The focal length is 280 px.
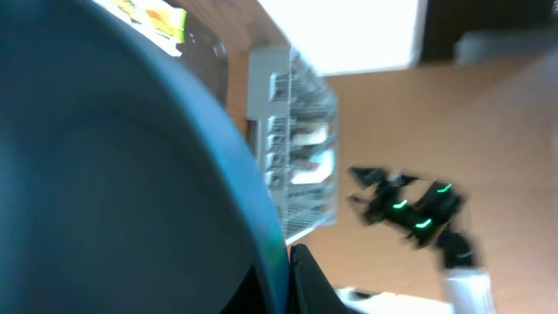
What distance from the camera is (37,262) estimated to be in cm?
14.3

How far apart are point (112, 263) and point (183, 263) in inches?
1.59

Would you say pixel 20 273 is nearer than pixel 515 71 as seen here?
Yes

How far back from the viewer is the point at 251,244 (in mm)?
65

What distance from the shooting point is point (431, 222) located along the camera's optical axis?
1.790 ft

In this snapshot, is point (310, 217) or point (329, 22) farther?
point (310, 217)

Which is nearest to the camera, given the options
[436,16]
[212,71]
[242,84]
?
[212,71]

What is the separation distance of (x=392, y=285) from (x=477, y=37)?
92.2cm

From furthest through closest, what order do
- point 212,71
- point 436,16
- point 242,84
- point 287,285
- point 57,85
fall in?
point 436,16
point 242,84
point 212,71
point 57,85
point 287,285

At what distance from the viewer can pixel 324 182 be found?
979mm

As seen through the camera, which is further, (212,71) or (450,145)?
(450,145)

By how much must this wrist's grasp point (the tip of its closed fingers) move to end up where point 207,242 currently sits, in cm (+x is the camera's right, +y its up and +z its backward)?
(-3.0, -0.2, -2.5)

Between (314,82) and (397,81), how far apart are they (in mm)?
404

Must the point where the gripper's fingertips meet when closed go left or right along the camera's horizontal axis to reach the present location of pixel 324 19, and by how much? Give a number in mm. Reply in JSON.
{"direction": "right", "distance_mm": 121}

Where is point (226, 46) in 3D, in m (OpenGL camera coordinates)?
(-0.109, 0.221, -0.561)

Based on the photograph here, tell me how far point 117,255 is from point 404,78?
3.684 ft

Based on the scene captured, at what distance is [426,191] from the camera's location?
1.871ft

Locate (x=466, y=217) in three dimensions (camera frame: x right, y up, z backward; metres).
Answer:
(0.629, -0.203, -0.954)

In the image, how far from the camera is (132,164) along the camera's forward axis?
0.126 m

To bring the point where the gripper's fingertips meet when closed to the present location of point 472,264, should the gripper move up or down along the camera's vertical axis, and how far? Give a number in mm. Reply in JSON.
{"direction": "down", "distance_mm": 152}

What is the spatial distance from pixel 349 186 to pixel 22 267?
1034mm

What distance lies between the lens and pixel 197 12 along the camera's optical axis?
0.478m

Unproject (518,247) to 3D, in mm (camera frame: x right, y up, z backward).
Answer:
(761, -286, -897)

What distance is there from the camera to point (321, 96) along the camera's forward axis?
3.103 feet

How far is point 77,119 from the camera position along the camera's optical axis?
128 mm

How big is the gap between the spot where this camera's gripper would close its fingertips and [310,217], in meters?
0.799

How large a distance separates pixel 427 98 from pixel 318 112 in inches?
16.54
